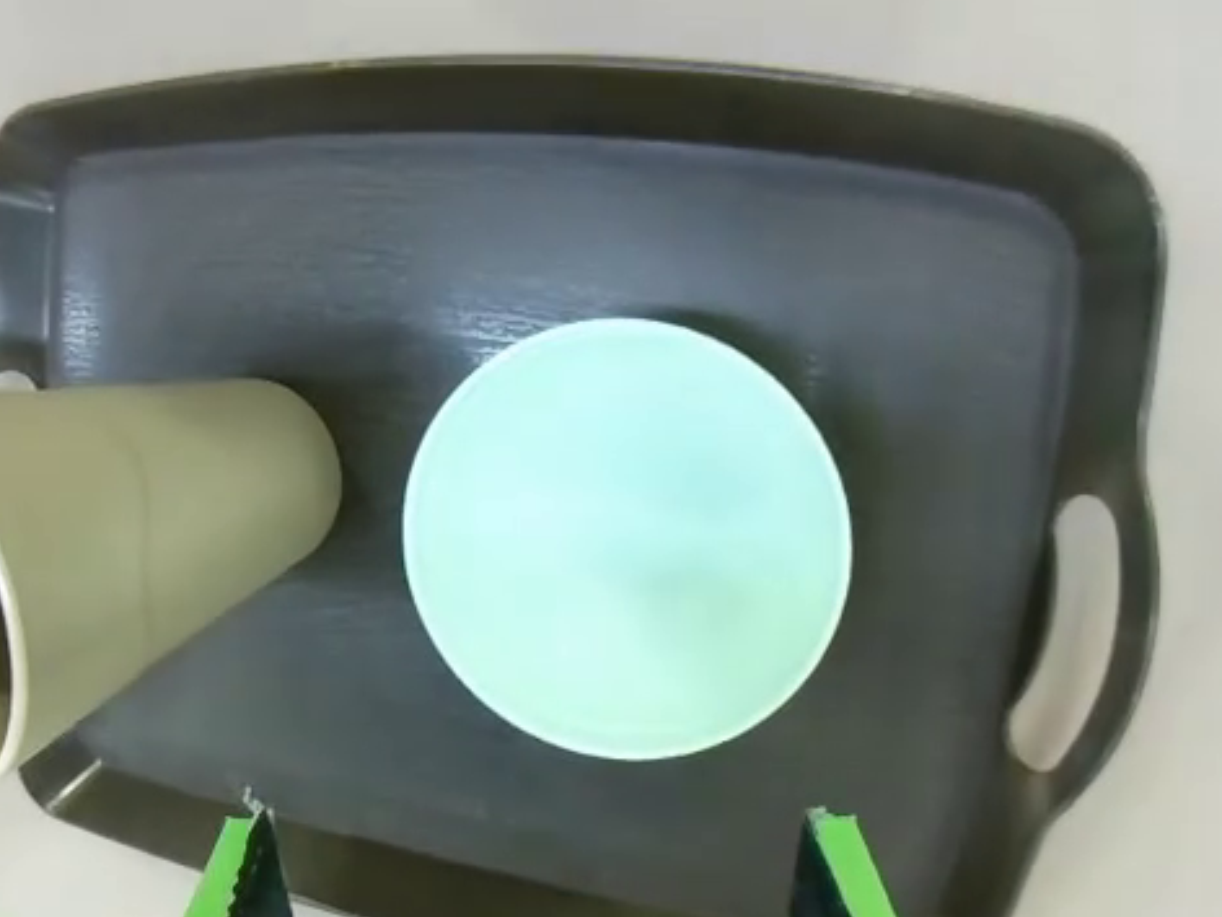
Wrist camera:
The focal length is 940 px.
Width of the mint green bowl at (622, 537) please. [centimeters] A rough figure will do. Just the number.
11
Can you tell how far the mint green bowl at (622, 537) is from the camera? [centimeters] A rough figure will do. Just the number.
28
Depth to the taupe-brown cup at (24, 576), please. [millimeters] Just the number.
157
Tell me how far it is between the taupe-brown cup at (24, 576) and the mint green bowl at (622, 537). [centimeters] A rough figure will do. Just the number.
17
